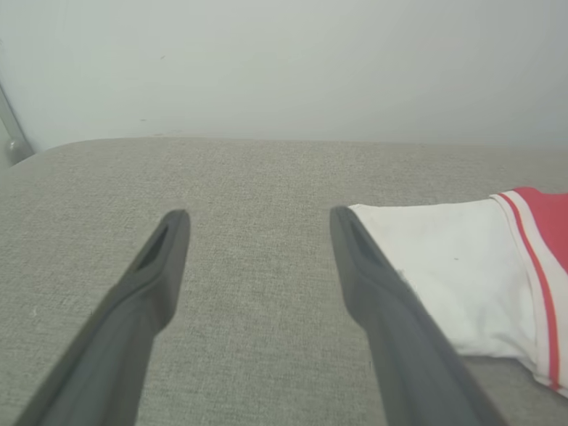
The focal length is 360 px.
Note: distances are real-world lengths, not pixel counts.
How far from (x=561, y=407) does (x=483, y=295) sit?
5.8 centimetres

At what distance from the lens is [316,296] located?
0.688 feet

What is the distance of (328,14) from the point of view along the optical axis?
0.481 meters

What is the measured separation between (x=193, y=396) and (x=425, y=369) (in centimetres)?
13.8

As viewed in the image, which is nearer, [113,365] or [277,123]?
[113,365]

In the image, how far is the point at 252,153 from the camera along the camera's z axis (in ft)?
1.222

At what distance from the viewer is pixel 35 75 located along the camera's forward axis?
604mm

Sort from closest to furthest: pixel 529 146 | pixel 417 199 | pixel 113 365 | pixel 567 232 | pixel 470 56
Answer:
pixel 113 365, pixel 567 232, pixel 417 199, pixel 470 56, pixel 529 146

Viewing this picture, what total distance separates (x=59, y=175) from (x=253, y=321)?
0.913 feet

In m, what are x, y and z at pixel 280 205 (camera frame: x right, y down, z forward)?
(-0.003, -0.007, 0.284)

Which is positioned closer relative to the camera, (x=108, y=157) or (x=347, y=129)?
(x=108, y=157)

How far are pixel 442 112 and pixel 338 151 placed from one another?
27.1 cm

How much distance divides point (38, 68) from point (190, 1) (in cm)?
32.0

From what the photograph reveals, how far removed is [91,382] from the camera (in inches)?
2.32

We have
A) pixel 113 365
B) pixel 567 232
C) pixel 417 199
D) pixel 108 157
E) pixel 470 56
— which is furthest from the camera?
pixel 470 56

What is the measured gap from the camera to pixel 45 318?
205mm

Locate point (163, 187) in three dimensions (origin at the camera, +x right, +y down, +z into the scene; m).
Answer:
(-0.108, -0.023, 0.314)

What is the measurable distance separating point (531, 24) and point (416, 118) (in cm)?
18.9

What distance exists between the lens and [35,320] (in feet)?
0.669

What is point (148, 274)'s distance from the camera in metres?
0.078

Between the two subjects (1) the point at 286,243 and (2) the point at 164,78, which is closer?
(1) the point at 286,243

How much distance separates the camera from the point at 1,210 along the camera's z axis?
302 mm

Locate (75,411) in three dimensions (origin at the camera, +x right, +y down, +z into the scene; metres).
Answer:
(-0.033, 0.031, 0.055)
